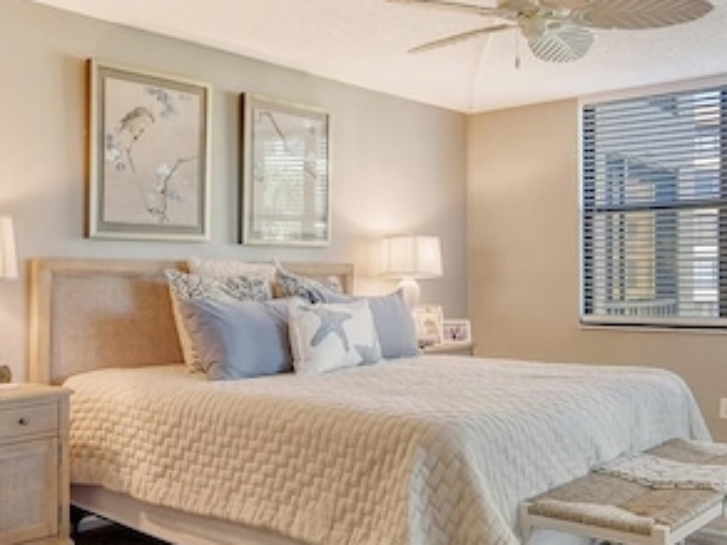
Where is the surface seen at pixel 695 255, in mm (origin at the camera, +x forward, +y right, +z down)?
(5291, 2020, -104)

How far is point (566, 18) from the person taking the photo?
310 centimetres

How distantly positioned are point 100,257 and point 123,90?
760 millimetres

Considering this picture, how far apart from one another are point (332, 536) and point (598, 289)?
3.62 m

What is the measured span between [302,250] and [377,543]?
2.64 m

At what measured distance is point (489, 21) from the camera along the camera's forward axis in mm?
3886

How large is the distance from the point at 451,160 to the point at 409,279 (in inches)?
42.4

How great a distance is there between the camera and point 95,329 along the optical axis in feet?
12.0

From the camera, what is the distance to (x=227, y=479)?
9.12 ft

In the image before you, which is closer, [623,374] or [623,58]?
[623,374]

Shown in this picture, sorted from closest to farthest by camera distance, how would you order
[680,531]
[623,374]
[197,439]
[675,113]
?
[680,531]
[197,439]
[623,374]
[675,113]

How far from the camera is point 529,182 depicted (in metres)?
5.82

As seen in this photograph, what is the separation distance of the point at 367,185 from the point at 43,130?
7.14ft

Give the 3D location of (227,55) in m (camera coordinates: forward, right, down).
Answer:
(4.35, -0.70, -1.10)

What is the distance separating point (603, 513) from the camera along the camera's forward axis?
2.38m

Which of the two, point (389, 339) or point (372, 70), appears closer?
point (389, 339)

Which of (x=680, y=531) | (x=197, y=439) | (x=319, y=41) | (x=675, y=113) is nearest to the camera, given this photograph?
(x=680, y=531)

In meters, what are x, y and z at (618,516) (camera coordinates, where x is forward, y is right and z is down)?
(2.36, 0.70, 0.67)

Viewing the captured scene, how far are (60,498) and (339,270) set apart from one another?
2.23 meters

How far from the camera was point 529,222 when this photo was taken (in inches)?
229

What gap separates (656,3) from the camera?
2828 millimetres

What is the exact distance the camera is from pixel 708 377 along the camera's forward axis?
515cm

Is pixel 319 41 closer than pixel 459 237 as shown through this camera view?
Yes
